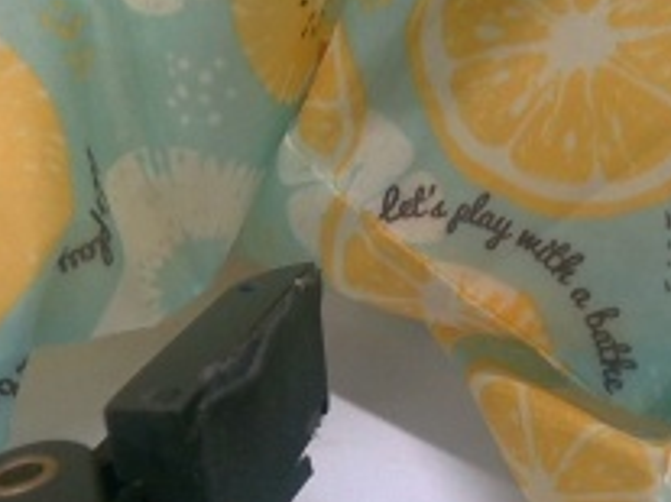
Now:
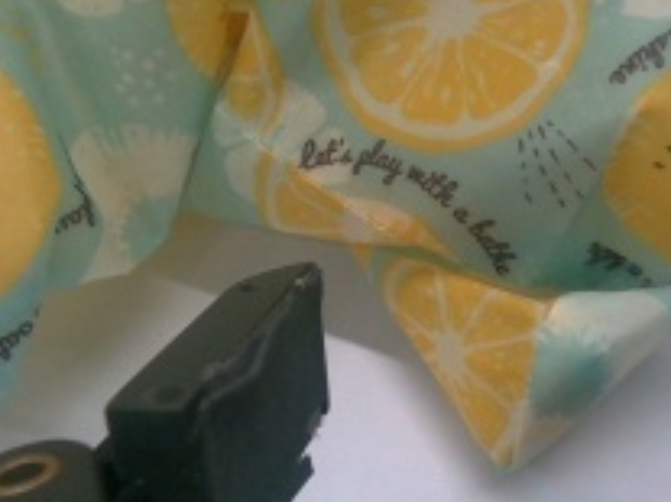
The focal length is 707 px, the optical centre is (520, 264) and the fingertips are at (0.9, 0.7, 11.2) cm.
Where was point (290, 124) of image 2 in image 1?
[369, 164]
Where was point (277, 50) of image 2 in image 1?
[361, 71]
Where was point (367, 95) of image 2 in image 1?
[468, 134]
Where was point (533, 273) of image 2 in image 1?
[653, 393]
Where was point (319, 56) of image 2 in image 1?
[411, 82]
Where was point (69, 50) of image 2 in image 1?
[124, 55]
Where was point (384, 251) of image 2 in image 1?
[471, 341]
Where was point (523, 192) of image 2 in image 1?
[663, 279]
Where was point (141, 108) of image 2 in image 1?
[192, 129]
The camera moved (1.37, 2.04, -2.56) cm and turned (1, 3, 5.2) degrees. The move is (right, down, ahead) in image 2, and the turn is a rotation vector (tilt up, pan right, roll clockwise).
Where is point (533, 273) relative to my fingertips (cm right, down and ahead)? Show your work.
Same point in image 1: (653, 393)
Lens distortion: small
With the camera's turn undone = (653, 393) rotated by (-1, -3, -5.2) degrees = (627, 394)
Disparity in y = 394 - 273 = 121 px
Pixels from centre = 394 - 264 = 130 px
Depth = (focal length * move down - pixels from centre * move ahead) / disparity = (707 * 2.04 - 130 * (-2.56)) / 121 = (1442.28 - (-332.8)) / 121 = 1775.08 / 121 = 14.7 cm
Right of the camera = (x - centre x) * depth / focal length = (533 - 520) * 14.7 / 707 = 0.3 cm
Down from the camera = (y - centre y) * depth / focal length = (273 - 264) * 14.7 / 707 = 0.2 cm
Offset = (right, down, depth) - fingertips = (0.3, 0.2, 14.7) - (0.9, 0.7, 11.2) = (-0.6, -0.5, 3.5) cm
Between the fingers? no
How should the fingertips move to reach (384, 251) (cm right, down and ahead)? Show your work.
Same point in image 1: (471, 341)
Lens distortion: small
With the camera's turn undone = (471, 341) rotated by (-1, -3, -5.2) degrees = (441, 360)
Disparity in y = 360 - 251 = 109 px
Pixels from centre = 360 - 264 = 96 px
Depth = (focal length * move down - pixels from centre * move ahead) / disparity = (707 * 2.04 - 96 * (-2.56)) / 109 = (1442.28 - (-245.76)) / 109 = 1688.04 / 109 = 15.5 cm
Right of the camera = (x - centre x) * depth / focal length = (384 - 520) * 15.5 / 707 = -3.0 cm
Down from the camera = (y - centre y) * depth / focal length = (251 - 264) * 15.5 / 707 = -0.3 cm
Offset = (right, down, depth) - fingertips = (-3.0, -0.3, 15.5) - (0.9, 0.7, 11.2) = (-3.9, -1.0, 4.3) cm
Between the fingers? no
